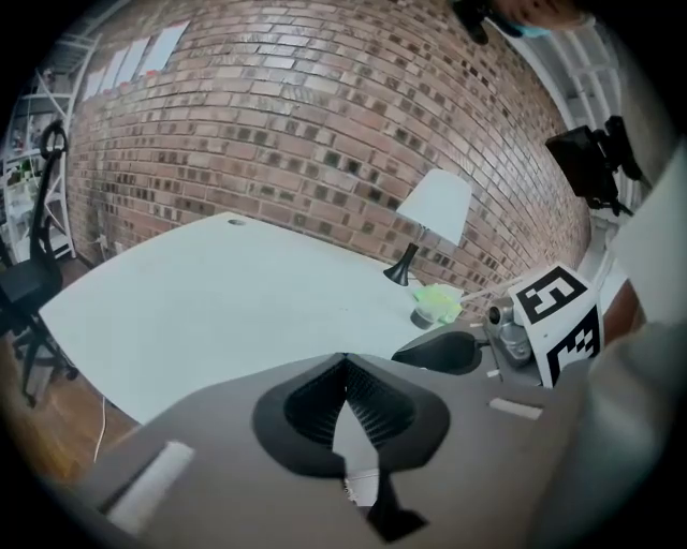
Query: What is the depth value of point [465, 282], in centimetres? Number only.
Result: 78.2
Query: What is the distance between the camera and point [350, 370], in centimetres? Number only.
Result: 9.7
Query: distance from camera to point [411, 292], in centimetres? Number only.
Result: 49.4
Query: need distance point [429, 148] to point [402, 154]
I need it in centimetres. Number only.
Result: 12.2
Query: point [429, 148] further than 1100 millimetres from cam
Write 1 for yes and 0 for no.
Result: 0
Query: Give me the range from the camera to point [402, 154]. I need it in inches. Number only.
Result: 19.1
